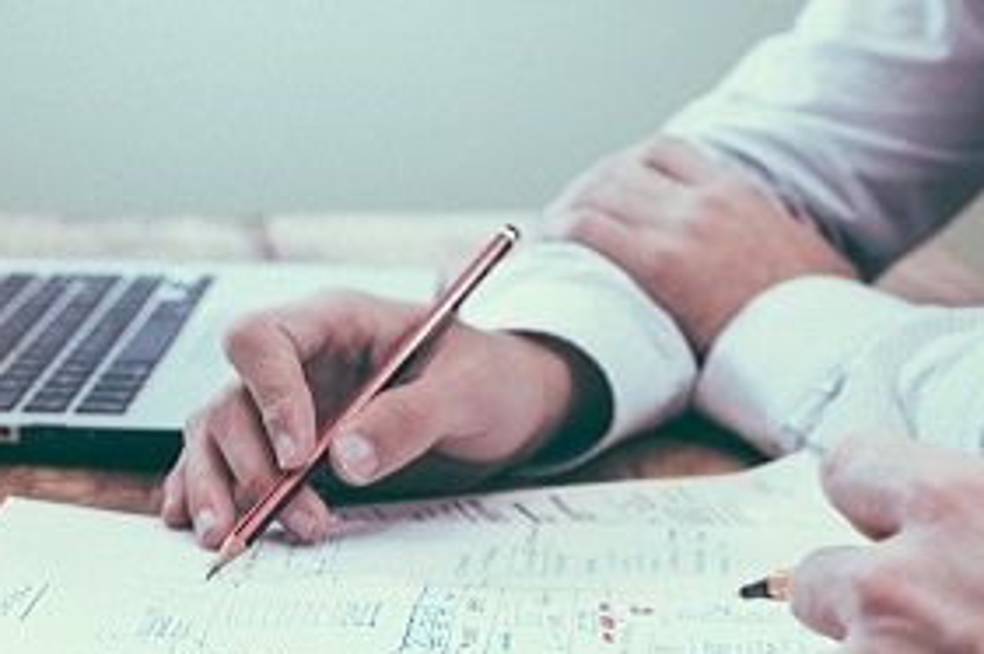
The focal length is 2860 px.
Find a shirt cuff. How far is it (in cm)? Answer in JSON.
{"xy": [593, 330], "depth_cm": 111.3}
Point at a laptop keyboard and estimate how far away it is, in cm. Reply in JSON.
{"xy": [33, 347], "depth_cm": 118.2}
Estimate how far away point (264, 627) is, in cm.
90.1
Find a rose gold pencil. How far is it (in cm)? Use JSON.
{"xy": [362, 400], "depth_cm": 99.3}
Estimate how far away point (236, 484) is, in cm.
99.6
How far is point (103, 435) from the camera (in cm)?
107.5
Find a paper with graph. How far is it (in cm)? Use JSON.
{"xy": [393, 613], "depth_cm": 90.9}
